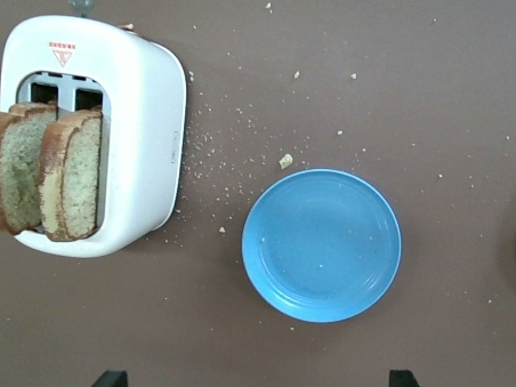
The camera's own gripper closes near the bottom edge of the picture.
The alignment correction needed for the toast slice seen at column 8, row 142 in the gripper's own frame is 20.9 centimetres left and 10.1 centimetres up.
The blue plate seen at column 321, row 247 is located 41.0 centimetres from the end effector's fingertips.
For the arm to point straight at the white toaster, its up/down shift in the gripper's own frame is 17.5 centimetres up.
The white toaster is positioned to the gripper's left.
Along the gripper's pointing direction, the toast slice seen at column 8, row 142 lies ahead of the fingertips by 18.9 centimetres.
